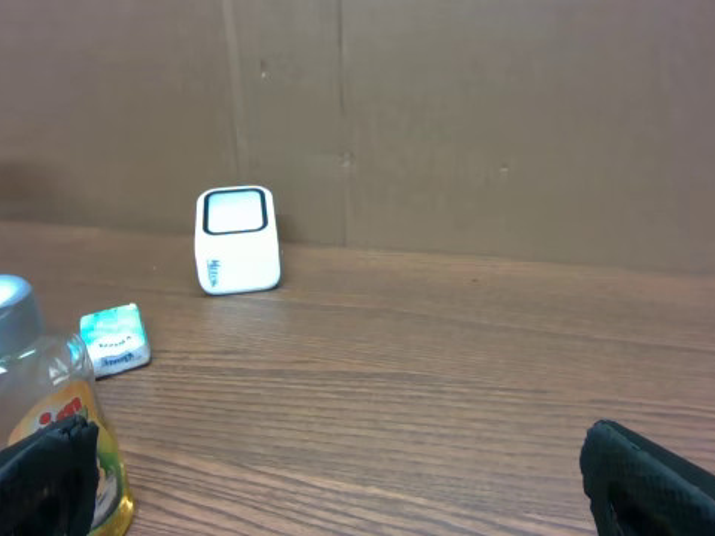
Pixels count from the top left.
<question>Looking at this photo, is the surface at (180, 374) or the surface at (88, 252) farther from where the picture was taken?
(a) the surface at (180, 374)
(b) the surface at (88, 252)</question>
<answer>b</answer>
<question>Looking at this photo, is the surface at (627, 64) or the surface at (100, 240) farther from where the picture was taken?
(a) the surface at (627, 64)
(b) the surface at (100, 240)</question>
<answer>b</answer>
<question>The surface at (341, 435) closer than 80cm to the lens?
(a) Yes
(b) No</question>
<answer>a</answer>
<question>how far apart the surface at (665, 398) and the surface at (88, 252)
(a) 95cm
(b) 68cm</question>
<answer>b</answer>
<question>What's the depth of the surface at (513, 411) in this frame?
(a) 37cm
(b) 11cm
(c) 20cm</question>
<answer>a</answer>
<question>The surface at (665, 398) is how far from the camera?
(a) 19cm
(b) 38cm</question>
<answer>b</answer>
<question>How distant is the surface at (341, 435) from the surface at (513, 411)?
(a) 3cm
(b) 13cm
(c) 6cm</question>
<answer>b</answer>
